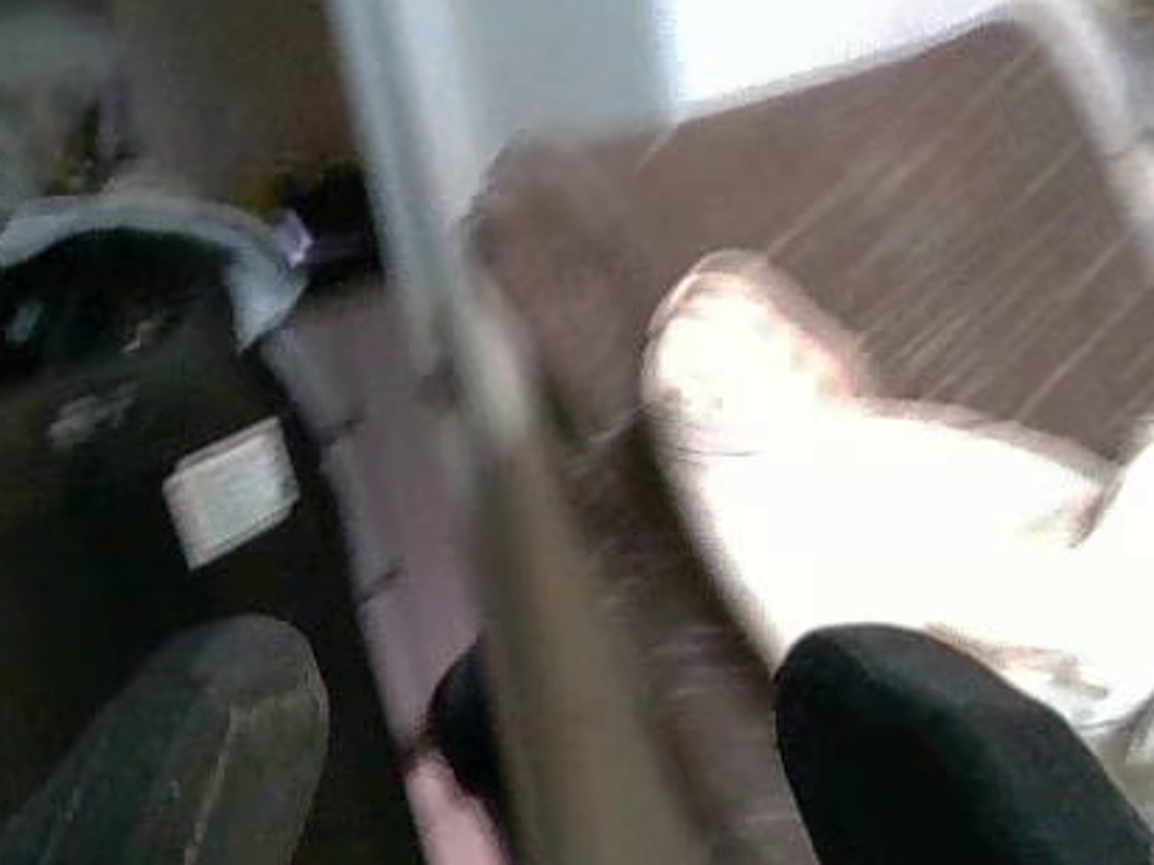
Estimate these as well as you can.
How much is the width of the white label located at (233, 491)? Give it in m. Maybe 0.065m.
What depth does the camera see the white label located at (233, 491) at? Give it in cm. 55.1cm, roughly.
